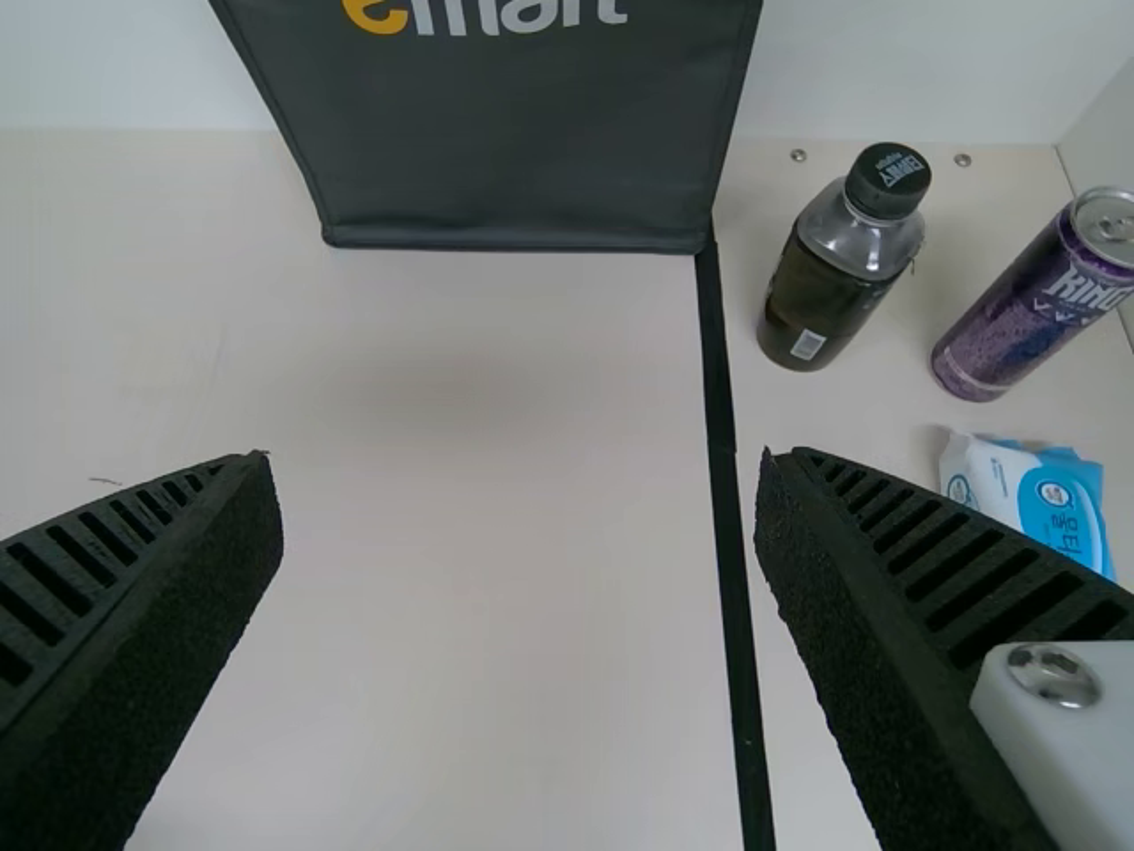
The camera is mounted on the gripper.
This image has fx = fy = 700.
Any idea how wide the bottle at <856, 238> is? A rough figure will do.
7 centimeters wide.
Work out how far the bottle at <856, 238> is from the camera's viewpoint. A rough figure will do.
The depth is 39 centimeters.
